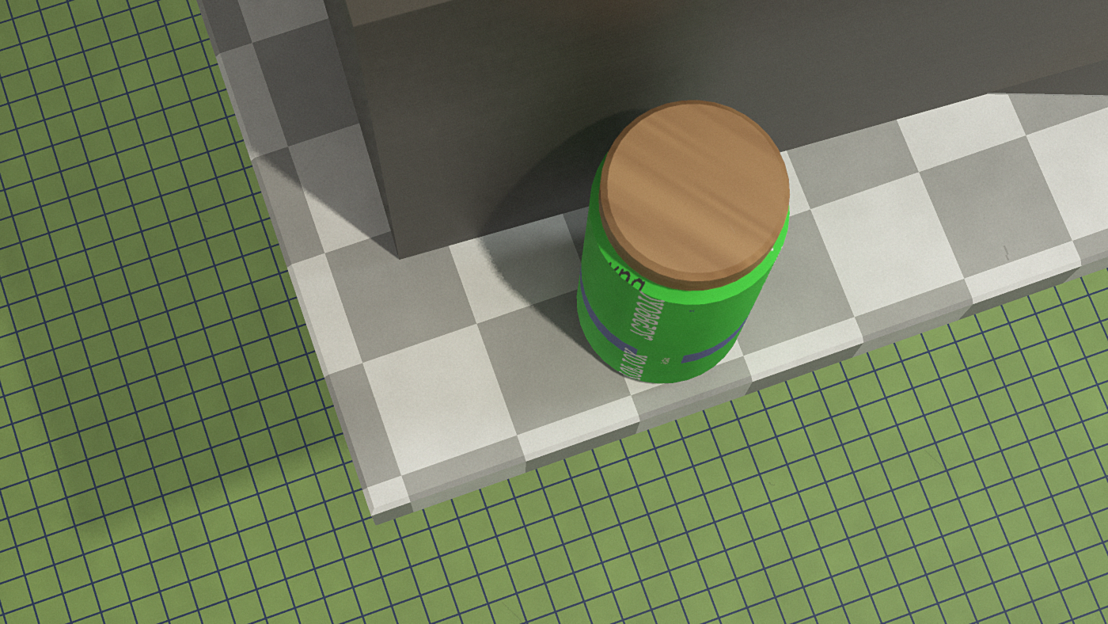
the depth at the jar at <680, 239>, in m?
The depth is 0.572 m.
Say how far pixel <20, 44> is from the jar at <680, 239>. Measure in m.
roughly 1.285 m
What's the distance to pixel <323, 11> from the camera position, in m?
Close to 0.737 m.
